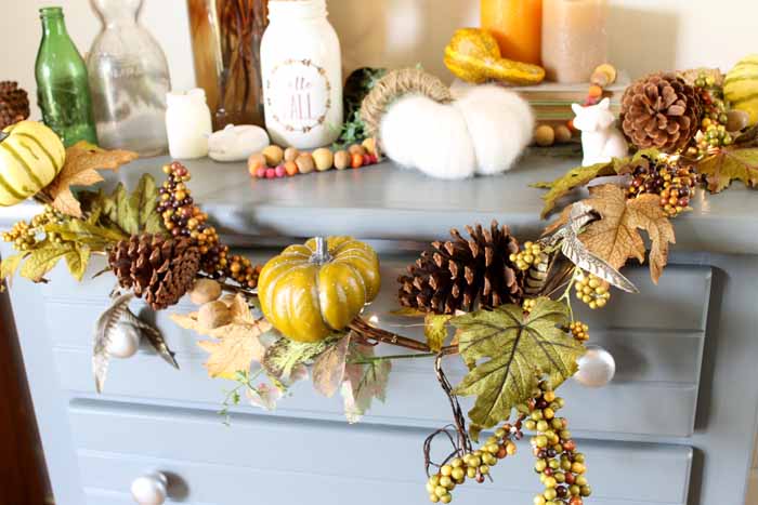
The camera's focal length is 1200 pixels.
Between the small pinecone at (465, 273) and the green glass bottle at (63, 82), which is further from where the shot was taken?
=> the green glass bottle
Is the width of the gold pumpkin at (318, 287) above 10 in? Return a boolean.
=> false
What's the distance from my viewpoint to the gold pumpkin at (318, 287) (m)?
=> 1.160 m
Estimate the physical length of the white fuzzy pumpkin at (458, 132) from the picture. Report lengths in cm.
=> 16.8 cm
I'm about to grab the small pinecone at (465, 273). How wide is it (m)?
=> 0.079 m
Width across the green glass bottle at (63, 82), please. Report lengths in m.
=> 0.061 m
